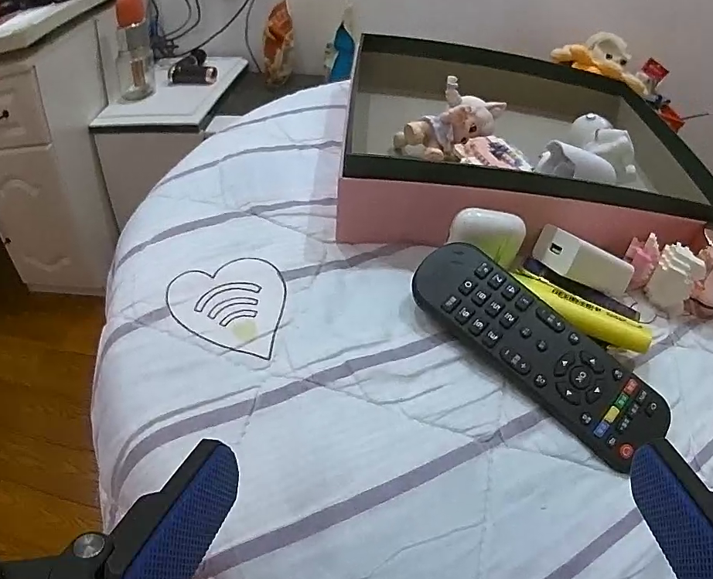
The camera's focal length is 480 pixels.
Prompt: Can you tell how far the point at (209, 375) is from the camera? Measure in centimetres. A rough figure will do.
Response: It's roughly 21 cm from the lens.

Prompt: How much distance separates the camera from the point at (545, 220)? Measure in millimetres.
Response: The point at (545, 220) sits about 268 mm away.

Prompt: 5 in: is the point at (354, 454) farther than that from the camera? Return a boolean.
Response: True

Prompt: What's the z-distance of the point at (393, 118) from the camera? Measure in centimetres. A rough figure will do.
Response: Somewhere near 39 cm.

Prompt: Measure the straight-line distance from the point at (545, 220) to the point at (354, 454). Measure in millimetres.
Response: It comes to 177 mm.

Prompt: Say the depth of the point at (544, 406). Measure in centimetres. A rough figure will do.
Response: Looks like 21 cm.

